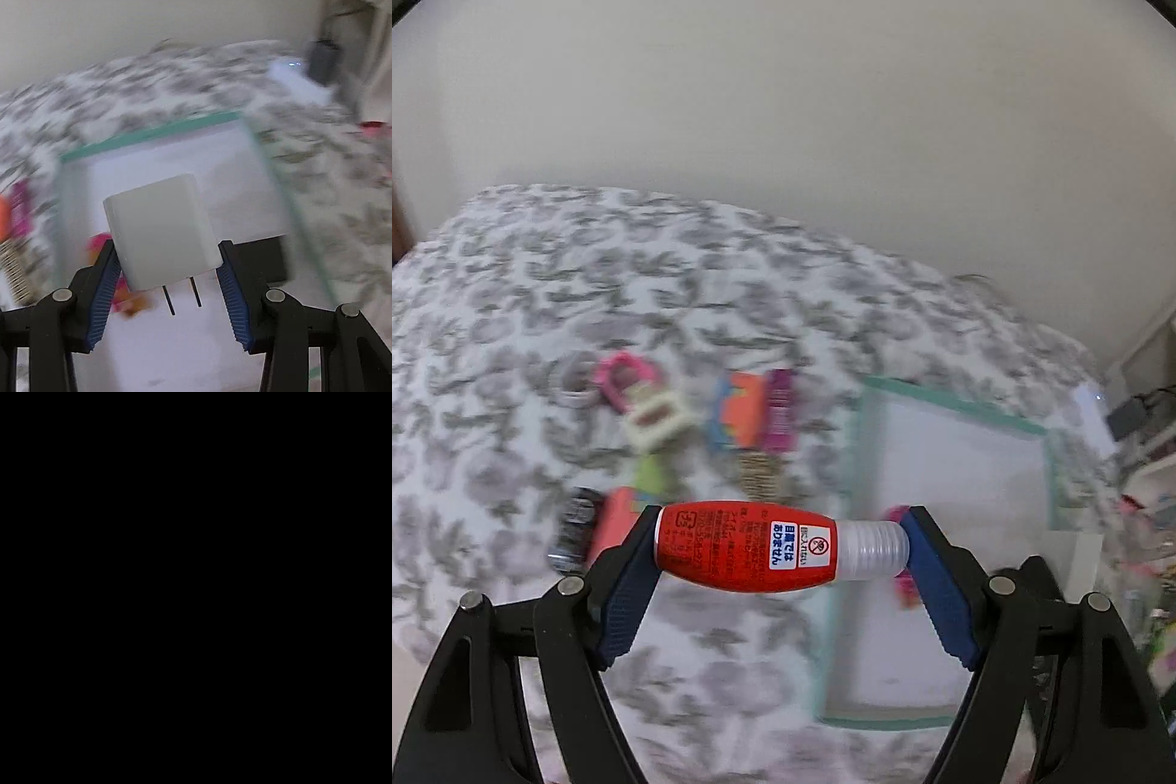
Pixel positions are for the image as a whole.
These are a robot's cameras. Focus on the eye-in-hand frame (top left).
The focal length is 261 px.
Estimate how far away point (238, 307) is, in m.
0.079
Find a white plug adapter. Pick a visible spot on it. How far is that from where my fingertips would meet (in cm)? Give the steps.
Where the fingertips would meet: pixel (167, 249), depth: about 12.9 cm
White plug adapter: pixel (161, 220), depth: about 10.2 cm
Forward = object depth - fingertip depth = 10.2 - 12.9 = -2.7 cm
Right of the fingertips: about -0.3 cm
Down from the fingertips: about -1.9 cm
Distance = sqrt(forward^2 + right^2 + down^2) = sqrt((-2.7)^2 + (-0.3)^2 + (-1.9)^2) = 3.3 cm
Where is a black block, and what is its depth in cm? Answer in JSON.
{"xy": [262, 254], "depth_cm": 20.2}
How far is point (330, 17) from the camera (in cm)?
44.8
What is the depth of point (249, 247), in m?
0.208
